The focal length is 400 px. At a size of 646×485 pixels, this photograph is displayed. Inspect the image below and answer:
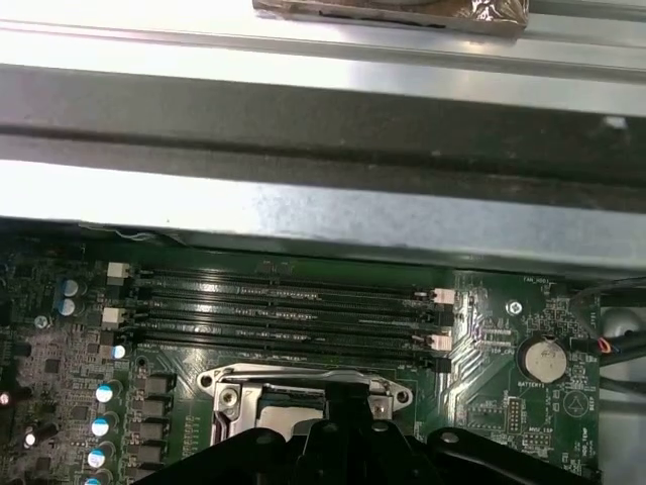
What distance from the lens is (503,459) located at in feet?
0.325

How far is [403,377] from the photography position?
19.2 cm

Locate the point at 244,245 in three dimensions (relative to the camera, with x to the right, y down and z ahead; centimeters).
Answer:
(-3.7, -0.1, 19.4)

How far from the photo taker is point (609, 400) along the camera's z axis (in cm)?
20.7

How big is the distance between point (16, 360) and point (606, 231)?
0.237 meters

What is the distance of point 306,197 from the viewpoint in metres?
0.048

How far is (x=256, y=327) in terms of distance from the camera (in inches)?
7.55

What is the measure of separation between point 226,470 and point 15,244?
0.172 meters

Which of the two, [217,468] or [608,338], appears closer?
[217,468]

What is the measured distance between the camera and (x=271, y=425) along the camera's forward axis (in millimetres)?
181

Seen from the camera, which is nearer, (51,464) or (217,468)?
(217,468)

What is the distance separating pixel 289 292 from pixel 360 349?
44 millimetres

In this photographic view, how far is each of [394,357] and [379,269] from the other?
4.3 cm

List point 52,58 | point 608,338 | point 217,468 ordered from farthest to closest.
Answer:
point 52,58 → point 608,338 → point 217,468

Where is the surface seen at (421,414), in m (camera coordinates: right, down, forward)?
(0.048, 0.080, 0.191)

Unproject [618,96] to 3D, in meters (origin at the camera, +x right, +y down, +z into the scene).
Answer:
(0.174, -0.088, 0.232)

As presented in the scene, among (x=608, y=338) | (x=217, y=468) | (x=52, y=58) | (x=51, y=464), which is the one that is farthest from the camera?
(x=52, y=58)

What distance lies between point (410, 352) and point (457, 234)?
15.4 centimetres

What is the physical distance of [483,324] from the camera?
0.640 feet

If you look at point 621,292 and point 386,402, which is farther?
point 621,292

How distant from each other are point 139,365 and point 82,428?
0.130 feet

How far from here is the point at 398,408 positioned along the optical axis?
190 mm

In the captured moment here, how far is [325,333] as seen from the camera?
19.2 centimetres
